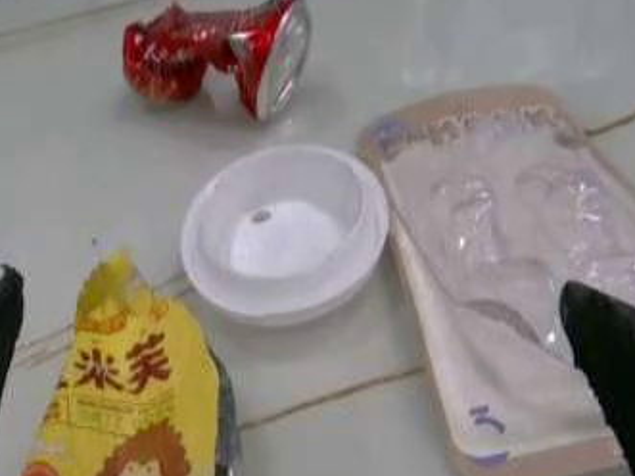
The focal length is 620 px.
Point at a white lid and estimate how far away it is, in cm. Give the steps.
Location: (288, 227)
Opposite edges: (213, 305), (358, 160)
Apparent size = sqrt((358 - 213)^2 + (305 - 160)^2) = 205 px
Real size: about 9.2 cm
Depth = focal length * real size / apparent size = 620 * 9.2 / 205 = 27.8 cm
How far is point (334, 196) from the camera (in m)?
0.308
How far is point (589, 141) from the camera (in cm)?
30.4
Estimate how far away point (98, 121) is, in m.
0.419
